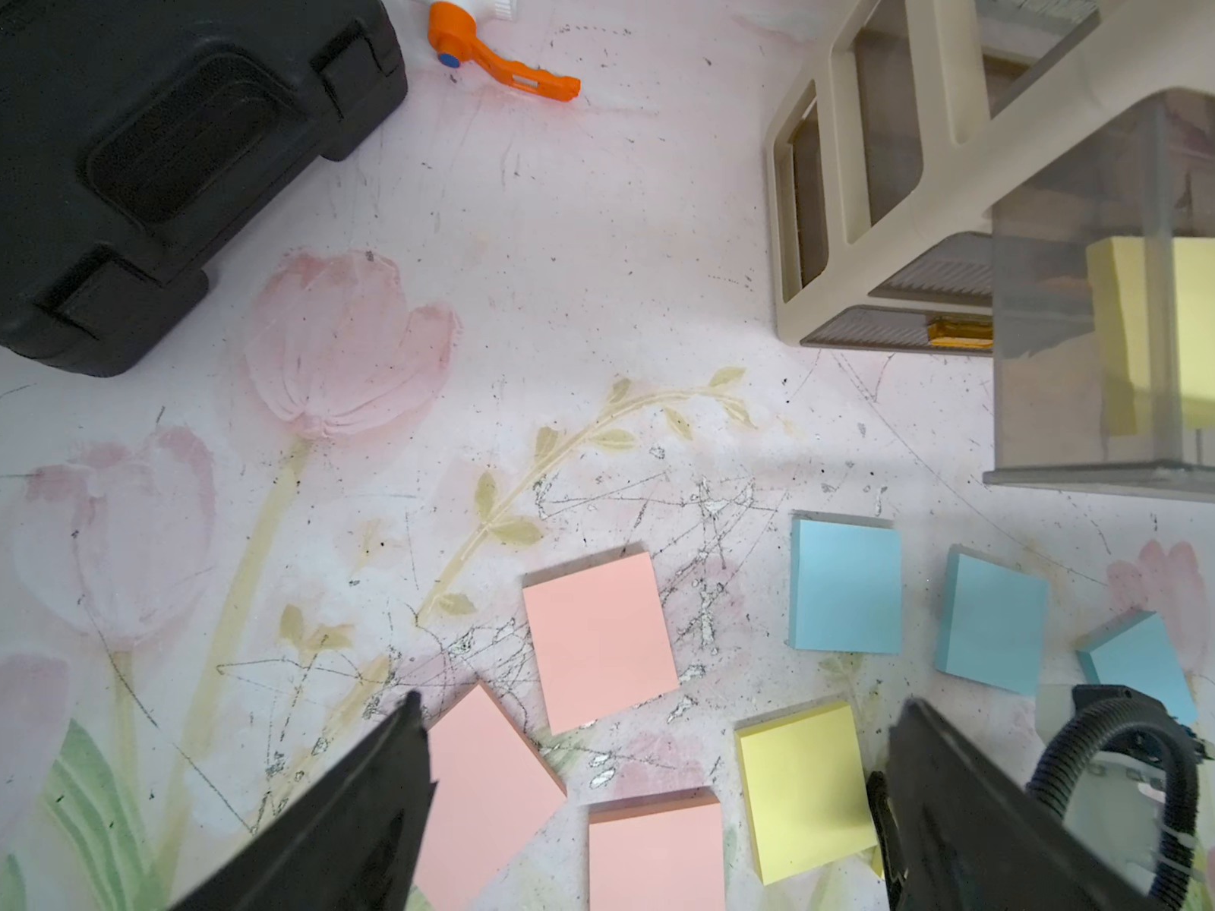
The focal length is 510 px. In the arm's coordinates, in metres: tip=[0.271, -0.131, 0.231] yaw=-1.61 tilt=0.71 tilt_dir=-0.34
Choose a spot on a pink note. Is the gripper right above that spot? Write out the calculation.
Pink note: at (497, 799)
Where the gripper would land: (573, 615)
Offset right in the picture ≈ -0.037 m
Offset up in the picture ≈ -0.086 m
Picture right, in the arm's axes = (cos(yaw), sin(yaw)) = (cos(-1.61), sin(-1.61)) = (-0.039, -0.999)
Picture up, in the arm's axes = (-sin(yaw), cos(yaw)) = (0.999, -0.039)
Move = offset right × picture right + offset up × picture up = -0.037 × (-0.039, -0.999) + (-0.086) × (0.999, -0.039) = (-0.084, 0.040) m
Goal = tip + move = (0.271, -0.131) + (-0.084, 0.040) = (0.187, -0.091) m
Length of the move = √((-0.084)² + 0.040²) = 0.093 m
Lined up (within 0.02 m)? 0.093 ≥ 0.02, so no
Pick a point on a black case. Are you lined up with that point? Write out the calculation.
Black case: at (132, 118)
Where the gripper would land: (573, 615)
Offset right in the picture ≈ -0.211 m
Offset up in the picture ≈ 0.216 m
Picture right, in the arm's axes = (cos(yaw), sin(yaw)) = (cos(-1.61), sin(-1.61)) = (-0.039, -0.999)
Picture up, in the arm's axes = (-sin(yaw), cos(yaw)) = (0.999, -0.039)
Move = offset right × picture right + offset up × picture up = -0.211 × (-0.039, -0.999) + 0.216 × (0.999, -0.039) = (0.224, 0.202) m
Goal = tip + move = (0.271, -0.131) + (0.224, 0.202) = (0.495, 0.071) m
Length of the move = √(0.224² + 0.202²) = 0.302 m
Lined up (within 0.02 m)? 0.302 ≥ 0.02, so no
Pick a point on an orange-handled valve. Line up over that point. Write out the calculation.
Orange-handled valve: at (456, 42)
Where the gripper would land: (573, 615)
Offset right in the picture ≈ -0.083 m
Offset up in the picture ≈ 0.323 m
Picture right, in the arm's axes = (cos(yaw), sin(yaw)) = (cos(-1.61), sin(-1.61)) = (-0.039, -0.999)
Picture up, in the arm's axes = (-sin(yaw), cos(yaw)) = (0.999, -0.039)
Move = offset right × picture right + offset up × picture up = -0.083 × (-0.039, -0.999) + 0.323 × (0.999, -0.039) = (0.326, 0.070) m
Goal = tip + move = (0.271, -0.131) + (0.326, 0.070) = (0.597, -0.061) m
Length of the move = √(0.326² + 0.070²) = 0.333 m
Already lined up (within 0.02 m)? 0.333 ≥ 0.02, so no
